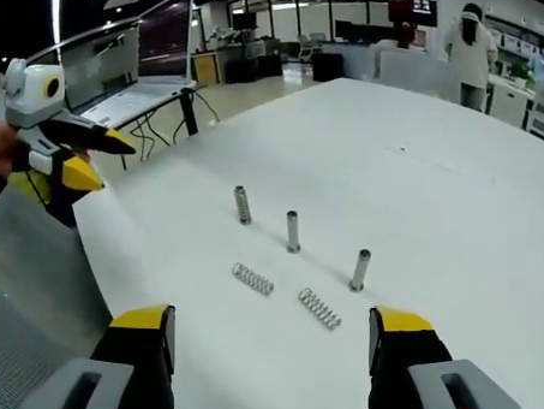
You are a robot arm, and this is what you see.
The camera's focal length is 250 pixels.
Operator: Please report the distance between the lens and point column 121, row 224. I need it in cm.
Robot: 38.8 cm.
Operator: Please report the distance between the lens and point column 276, row 215. I need it in cm.
Robot: 36.9 cm.
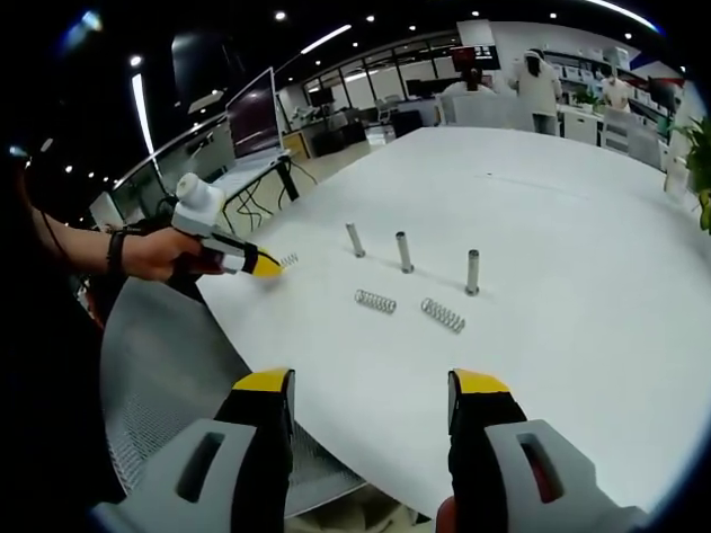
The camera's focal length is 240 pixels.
Operator: Please report the distance between the lens and point column 445, row 236. I need it in cm.
Robot: 34.4 cm.
Operator: Please report the distance between the lens and point column 527, row 266. I need it in cm.
Robot: 24.9 cm.
